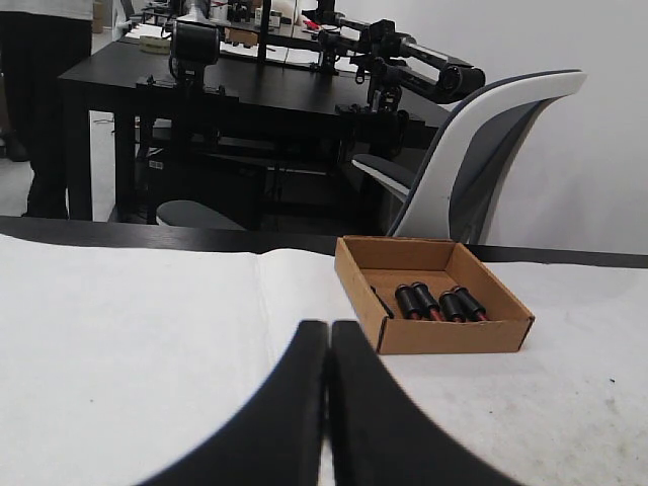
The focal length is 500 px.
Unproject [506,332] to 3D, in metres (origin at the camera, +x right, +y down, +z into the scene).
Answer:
(0.169, 0.104, 0.469)

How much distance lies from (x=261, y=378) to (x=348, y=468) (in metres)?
0.334

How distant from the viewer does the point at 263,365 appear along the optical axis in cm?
40.5

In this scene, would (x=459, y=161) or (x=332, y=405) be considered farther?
(x=459, y=161)

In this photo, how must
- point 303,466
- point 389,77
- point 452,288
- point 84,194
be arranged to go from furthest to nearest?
point 84,194 > point 389,77 > point 452,288 > point 303,466

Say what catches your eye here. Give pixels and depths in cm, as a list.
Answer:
- cardboard box [452,335]: 45.4 cm

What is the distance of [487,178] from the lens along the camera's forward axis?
2.943 ft

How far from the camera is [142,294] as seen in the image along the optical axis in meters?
0.465

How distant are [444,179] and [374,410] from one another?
0.590 meters

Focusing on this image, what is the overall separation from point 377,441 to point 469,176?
0.794 m

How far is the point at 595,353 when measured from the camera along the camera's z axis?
1.658 ft

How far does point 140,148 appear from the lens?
1.982m

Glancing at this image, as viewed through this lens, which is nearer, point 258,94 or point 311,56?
point 258,94

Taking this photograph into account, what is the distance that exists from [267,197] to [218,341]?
1.915 metres

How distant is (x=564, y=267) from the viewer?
68.7 cm

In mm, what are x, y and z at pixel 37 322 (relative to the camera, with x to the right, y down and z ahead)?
(-230, 81, 405)

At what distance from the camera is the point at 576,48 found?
1158 mm

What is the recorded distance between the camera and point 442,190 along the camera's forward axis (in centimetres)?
65.4
